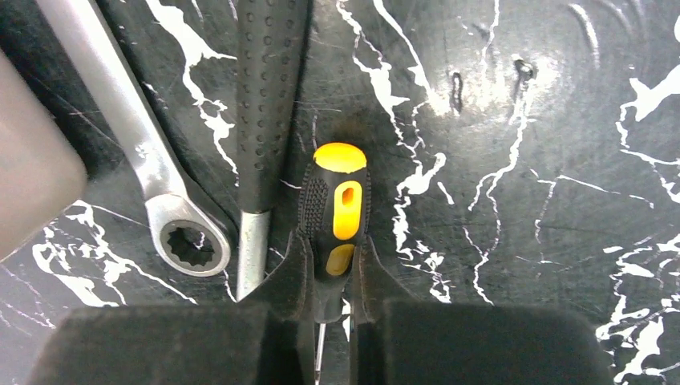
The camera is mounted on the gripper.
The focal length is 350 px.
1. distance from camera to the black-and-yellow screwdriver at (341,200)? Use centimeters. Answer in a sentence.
The distance from the camera to the black-and-yellow screwdriver at (341,200) is 12 centimeters.
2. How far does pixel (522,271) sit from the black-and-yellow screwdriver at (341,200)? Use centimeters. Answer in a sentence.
The distance from the black-and-yellow screwdriver at (341,200) to pixel (522,271) is 9 centimeters.
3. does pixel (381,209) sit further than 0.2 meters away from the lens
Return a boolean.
false
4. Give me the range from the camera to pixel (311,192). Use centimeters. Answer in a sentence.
The distance from the camera to pixel (311,192) is 12 centimeters.
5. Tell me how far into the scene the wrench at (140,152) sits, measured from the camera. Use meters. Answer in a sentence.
From the viewpoint of this photo, the wrench at (140,152) is 0.14 meters away.
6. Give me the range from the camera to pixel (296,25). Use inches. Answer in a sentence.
From the viewpoint of this photo, pixel (296,25) is 4 inches away.
